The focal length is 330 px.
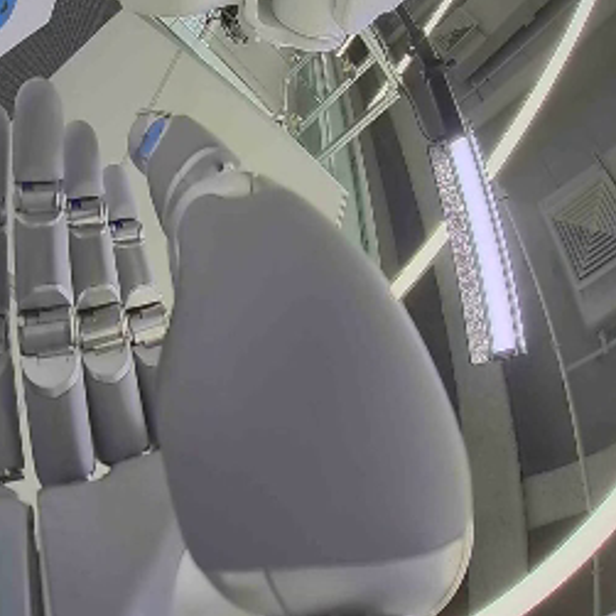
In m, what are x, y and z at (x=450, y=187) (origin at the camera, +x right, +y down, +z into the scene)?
(0.307, -0.188, 0.668)

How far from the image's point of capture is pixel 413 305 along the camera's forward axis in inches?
96.94

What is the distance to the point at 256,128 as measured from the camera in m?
1.284

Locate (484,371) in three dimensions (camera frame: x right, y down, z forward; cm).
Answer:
(123.6, 37.1, 222.4)

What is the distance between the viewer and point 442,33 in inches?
136.90

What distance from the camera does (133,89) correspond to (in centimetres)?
105.5

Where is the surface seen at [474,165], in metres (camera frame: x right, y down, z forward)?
(0.357, -0.217, 0.640)

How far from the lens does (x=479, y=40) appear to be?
10.429 ft

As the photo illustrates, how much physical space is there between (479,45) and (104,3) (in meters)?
4.150

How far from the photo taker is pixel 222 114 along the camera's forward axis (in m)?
1.211

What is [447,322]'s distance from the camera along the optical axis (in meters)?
2.490

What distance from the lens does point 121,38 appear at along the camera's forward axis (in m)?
0.968

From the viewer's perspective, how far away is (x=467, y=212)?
651 mm

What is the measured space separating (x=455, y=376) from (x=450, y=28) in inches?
129.85
